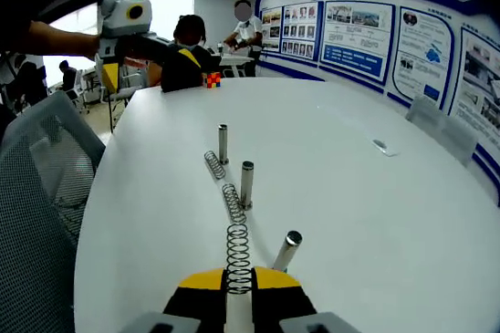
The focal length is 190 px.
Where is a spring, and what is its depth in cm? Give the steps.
Location: (238, 267)
Endpoints: (226, 259), (249, 259)
Span in pixels = 249 - 226 = 23 px
Physical span ≈ 2.1 cm
Depth = focal length × physical span / span in pixels = 190 × 2.1 / 23 = 17.3 cm
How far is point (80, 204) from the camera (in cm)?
23.1
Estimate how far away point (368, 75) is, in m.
1.70
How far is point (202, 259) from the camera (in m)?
0.17
